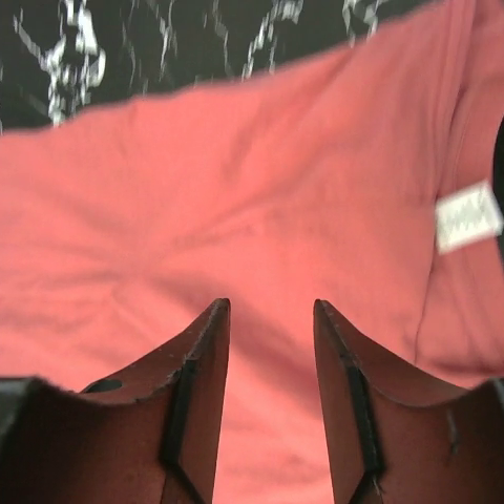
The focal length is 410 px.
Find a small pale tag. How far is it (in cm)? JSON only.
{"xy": [470, 217], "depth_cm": 22.1}
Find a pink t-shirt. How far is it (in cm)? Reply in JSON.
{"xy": [284, 189], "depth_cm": 25.0}
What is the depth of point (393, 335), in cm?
24.6
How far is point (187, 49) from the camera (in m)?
0.267
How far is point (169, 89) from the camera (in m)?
0.274
